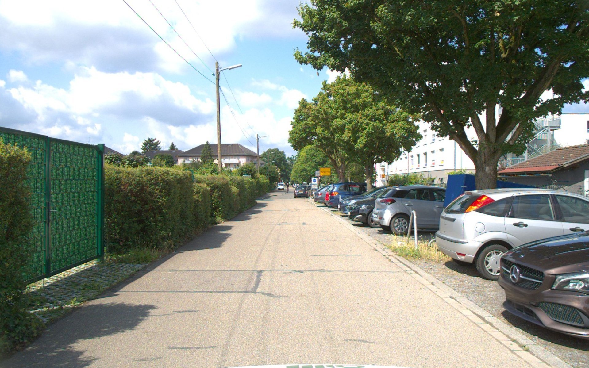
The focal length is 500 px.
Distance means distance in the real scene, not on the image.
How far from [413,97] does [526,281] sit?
618 centimetres

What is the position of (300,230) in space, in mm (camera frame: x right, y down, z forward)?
(47, 1559, 16400)

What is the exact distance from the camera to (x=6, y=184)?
4529 mm

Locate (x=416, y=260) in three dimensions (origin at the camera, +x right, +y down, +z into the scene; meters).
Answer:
(2.37, 1.53, 10.02)

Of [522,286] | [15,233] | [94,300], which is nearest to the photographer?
[15,233]

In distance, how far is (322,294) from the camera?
7.00 meters

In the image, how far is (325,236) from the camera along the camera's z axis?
1454 cm

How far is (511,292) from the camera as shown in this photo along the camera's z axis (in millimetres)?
5435

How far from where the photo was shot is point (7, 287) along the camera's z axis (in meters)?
4.61

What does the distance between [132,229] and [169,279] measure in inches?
109

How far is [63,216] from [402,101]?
23.9 feet

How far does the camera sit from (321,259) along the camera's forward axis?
398 inches

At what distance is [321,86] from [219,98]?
15178 mm

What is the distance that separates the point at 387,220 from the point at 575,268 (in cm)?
1046

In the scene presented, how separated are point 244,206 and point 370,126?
835cm

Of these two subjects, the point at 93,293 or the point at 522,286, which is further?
the point at 93,293

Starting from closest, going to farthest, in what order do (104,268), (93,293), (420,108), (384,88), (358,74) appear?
1. (93,293)
2. (104,268)
3. (420,108)
4. (384,88)
5. (358,74)

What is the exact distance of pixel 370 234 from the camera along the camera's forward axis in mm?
15340

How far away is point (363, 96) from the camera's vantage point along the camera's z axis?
24.4 m

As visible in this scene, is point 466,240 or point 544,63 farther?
point 544,63

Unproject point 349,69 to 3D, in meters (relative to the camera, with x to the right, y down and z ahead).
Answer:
(1.31, -2.80, 13.03)

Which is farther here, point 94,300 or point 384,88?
point 384,88

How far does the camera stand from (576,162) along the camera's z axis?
19933 millimetres
